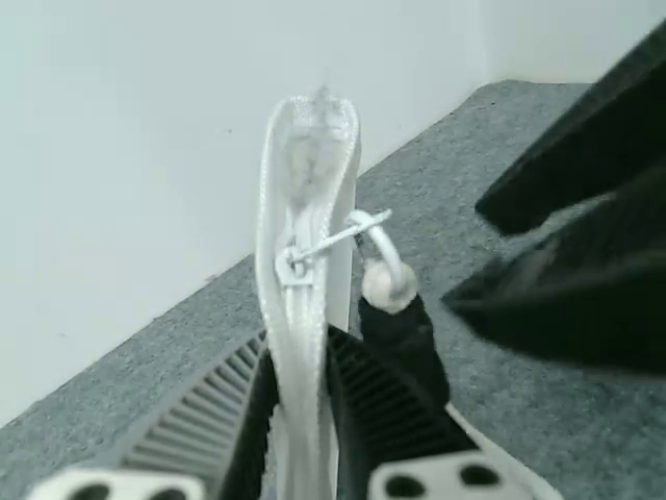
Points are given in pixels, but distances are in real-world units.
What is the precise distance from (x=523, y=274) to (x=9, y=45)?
1.378 feet

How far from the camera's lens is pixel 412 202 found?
448mm

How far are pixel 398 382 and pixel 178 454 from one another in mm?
44

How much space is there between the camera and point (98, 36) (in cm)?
38.9

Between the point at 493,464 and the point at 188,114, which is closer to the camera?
the point at 493,464

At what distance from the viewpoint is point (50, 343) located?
1.390ft

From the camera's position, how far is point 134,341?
0.425m

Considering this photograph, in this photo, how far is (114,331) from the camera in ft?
1.481

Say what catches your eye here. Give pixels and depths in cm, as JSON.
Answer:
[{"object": "pouch", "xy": [309, 177], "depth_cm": 13.5}]

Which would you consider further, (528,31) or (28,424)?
(528,31)

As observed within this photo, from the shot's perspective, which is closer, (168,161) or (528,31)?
(168,161)

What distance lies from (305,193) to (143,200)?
363 millimetres

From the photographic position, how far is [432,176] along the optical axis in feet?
1.548

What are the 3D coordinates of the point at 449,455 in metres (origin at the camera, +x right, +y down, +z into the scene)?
(0.019, 0.033, 0.077)

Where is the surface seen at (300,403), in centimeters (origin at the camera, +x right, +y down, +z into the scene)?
(-0.8, 3.6, 11.4)

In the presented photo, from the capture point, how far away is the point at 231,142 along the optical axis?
0.489m

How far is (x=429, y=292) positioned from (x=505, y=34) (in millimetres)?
460

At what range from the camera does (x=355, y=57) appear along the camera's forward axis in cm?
55.7
